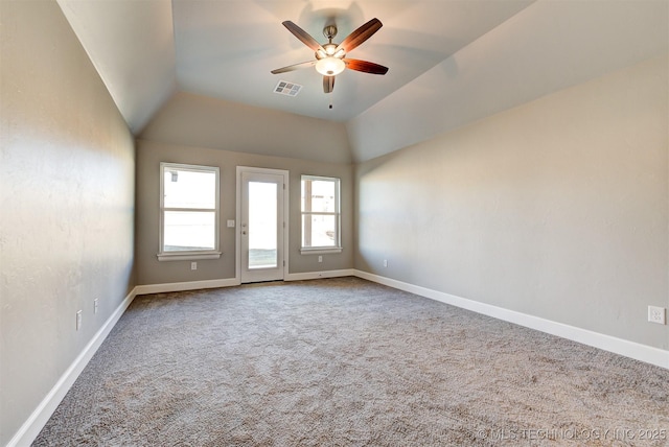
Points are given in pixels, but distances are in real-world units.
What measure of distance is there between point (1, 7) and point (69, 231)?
4.14 feet

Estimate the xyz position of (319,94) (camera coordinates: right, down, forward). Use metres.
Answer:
(-0.22, -1.84, 4.28)

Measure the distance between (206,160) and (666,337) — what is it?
582cm

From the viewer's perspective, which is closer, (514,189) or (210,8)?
(210,8)

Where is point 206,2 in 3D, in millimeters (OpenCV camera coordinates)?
(-1070, -1847, 2510)

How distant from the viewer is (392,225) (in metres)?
5.27

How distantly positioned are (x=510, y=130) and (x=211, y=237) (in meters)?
4.66

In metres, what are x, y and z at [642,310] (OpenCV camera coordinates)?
(2.52, 0.71, 2.46)

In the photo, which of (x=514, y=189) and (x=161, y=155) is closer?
(x=514, y=189)

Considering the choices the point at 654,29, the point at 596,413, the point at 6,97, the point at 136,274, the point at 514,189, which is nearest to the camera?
the point at 6,97

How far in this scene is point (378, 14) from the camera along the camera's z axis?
2670mm

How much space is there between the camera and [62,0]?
5.63 feet

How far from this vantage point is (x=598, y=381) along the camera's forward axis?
210cm

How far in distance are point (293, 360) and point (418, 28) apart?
3.18 meters

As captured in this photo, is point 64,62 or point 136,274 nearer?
point 64,62

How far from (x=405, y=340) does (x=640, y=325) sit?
1898 millimetres

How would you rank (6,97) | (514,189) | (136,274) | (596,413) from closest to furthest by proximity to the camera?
(6,97)
(596,413)
(514,189)
(136,274)

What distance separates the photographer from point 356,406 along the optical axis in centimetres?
179

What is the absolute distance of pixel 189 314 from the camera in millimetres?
3592

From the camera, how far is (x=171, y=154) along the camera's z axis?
189 inches

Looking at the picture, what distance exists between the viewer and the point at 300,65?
2.88m

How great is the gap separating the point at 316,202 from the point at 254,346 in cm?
375

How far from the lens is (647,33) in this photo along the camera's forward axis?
90.0 inches
